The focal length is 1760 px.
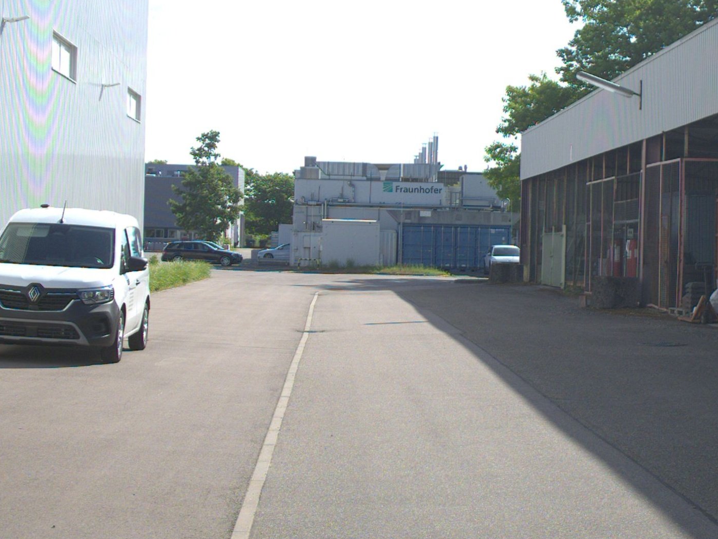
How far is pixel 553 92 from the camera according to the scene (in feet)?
240

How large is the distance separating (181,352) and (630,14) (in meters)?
53.3

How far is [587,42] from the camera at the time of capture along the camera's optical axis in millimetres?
75100

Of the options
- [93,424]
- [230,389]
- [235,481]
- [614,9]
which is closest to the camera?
[235,481]

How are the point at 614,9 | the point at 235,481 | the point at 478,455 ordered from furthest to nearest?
1. the point at 614,9
2. the point at 478,455
3. the point at 235,481

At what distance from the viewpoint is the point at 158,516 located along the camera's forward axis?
989 centimetres

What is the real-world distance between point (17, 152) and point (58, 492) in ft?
93.4

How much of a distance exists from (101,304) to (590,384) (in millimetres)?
5582

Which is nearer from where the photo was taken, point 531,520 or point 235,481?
point 531,520

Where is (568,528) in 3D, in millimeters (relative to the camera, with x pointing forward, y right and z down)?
(9544, 1139, 1400)

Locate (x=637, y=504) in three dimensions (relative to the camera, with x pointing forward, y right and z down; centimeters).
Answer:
(1021, 162, 136)

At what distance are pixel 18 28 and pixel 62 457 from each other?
89.3 feet

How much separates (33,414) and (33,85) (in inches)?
1023

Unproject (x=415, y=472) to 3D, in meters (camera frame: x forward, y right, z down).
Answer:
(11.79, 0.38, 1.36)

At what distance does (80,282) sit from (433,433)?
273 inches

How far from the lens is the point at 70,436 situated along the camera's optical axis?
13.4 meters

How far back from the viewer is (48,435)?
44.0ft

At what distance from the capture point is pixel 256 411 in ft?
52.2

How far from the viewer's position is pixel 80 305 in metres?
20.1

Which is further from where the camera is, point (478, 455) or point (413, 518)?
point (478, 455)

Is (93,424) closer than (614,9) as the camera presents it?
Yes

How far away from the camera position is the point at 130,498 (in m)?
10.5

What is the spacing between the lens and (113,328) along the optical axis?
1987 centimetres
